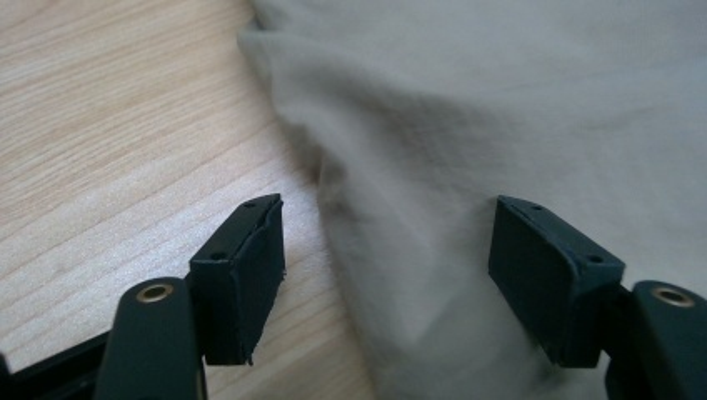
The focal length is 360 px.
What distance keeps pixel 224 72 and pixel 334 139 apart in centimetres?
6.3

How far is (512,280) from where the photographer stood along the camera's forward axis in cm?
8.7

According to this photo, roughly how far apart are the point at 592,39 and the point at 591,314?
0.139 meters

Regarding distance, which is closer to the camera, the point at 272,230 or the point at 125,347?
the point at 125,347

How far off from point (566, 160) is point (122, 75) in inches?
6.29

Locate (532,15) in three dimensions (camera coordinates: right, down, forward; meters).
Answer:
(0.079, -0.081, 0.158)

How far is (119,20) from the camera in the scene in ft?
0.478

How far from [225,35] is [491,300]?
138mm

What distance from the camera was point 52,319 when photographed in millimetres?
101

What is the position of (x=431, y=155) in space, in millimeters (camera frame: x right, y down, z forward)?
(24, -14, 110)

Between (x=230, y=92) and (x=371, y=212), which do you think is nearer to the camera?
(x=371, y=212)

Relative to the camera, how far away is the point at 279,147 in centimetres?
12.5

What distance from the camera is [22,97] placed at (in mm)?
128

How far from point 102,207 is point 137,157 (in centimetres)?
2.0

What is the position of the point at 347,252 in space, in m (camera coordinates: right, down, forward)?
(-0.002, 0.014, 0.096)

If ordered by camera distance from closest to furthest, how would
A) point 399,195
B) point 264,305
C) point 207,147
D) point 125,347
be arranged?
point 125,347 → point 264,305 → point 399,195 → point 207,147

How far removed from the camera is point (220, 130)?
0.424ft

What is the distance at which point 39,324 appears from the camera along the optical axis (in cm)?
10.0

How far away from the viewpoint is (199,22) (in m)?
0.149

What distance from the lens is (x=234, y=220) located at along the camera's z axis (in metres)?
0.081

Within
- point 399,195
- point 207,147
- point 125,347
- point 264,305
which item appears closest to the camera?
point 125,347

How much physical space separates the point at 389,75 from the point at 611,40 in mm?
109

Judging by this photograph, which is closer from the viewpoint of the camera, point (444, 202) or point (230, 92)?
point (444, 202)
